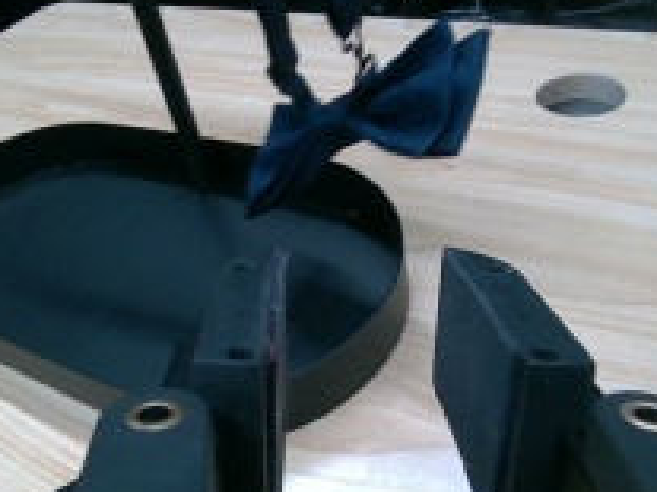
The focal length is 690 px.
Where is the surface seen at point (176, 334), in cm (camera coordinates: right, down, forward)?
(-6.9, 4.1, 31.0)

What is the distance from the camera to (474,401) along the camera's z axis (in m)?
0.087

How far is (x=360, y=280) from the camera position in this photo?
1.040ft

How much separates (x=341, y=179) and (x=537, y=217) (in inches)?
3.78

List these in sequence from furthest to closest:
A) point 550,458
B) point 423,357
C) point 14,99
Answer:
point 14,99 → point 423,357 → point 550,458

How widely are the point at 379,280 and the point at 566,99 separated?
0.651 feet

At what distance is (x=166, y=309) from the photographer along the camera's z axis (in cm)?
32.4

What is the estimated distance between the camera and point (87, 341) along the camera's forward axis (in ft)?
1.039

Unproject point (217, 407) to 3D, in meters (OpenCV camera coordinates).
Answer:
(-0.012, 0.017, 0.073)

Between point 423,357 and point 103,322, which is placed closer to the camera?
point 423,357

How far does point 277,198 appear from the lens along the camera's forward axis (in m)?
0.301

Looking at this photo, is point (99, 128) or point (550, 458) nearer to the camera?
point (550, 458)

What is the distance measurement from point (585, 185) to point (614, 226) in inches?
1.32

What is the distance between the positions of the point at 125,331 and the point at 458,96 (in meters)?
0.181

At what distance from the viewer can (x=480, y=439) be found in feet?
0.277

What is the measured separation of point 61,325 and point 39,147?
0.506 feet

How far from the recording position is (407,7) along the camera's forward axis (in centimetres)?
188.8

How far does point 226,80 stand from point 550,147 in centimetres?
24.1

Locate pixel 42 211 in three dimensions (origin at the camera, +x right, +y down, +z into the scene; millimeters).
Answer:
(-171, -21, 409)

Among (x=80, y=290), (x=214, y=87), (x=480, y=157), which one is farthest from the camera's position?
(x=214, y=87)

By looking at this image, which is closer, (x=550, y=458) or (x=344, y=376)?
(x=550, y=458)

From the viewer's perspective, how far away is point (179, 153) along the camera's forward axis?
396mm

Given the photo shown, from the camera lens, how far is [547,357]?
7.6 cm
